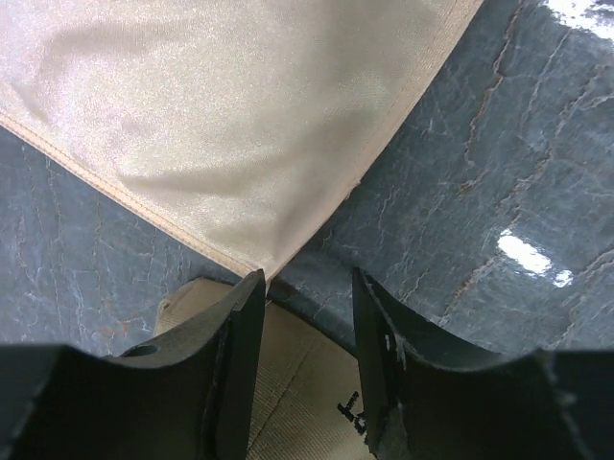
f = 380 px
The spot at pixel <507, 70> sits 10.6 cm from the camera.
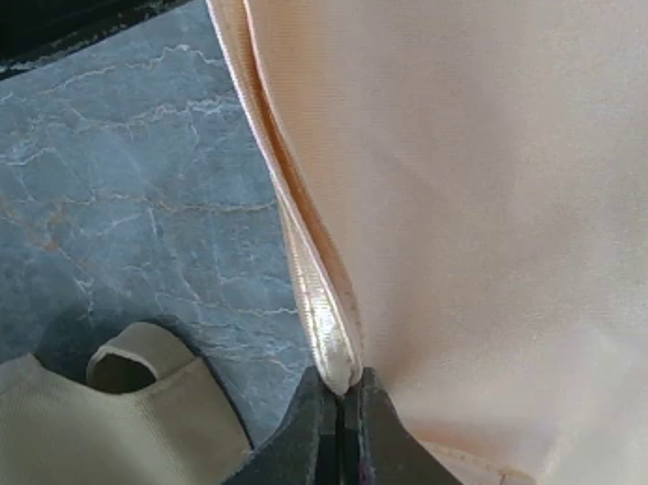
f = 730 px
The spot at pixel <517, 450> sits 20.6 cm from the camera.
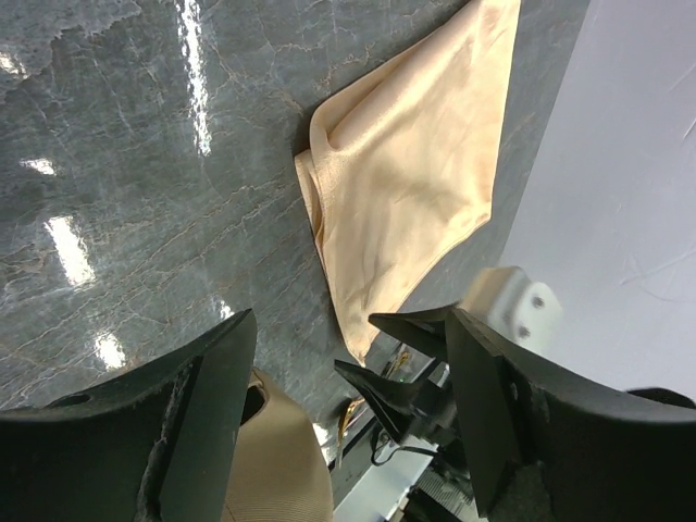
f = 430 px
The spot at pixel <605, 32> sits 54.5 cm from the camera.
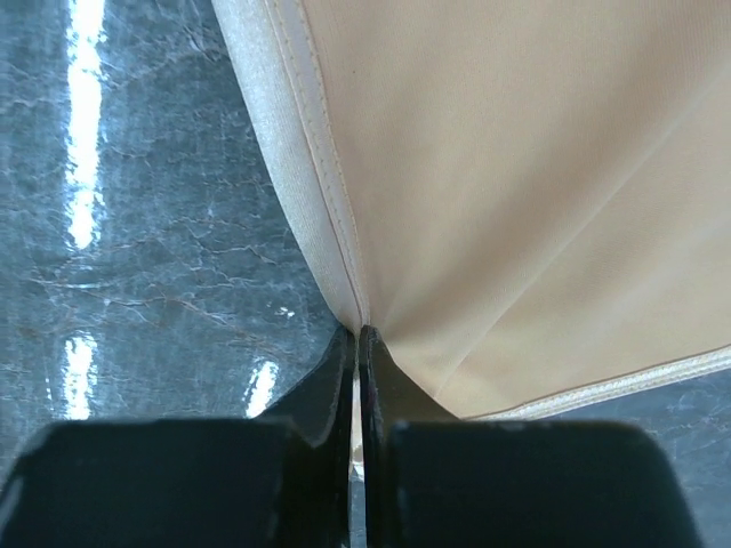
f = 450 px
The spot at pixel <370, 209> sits 12.9 cm from the camera.
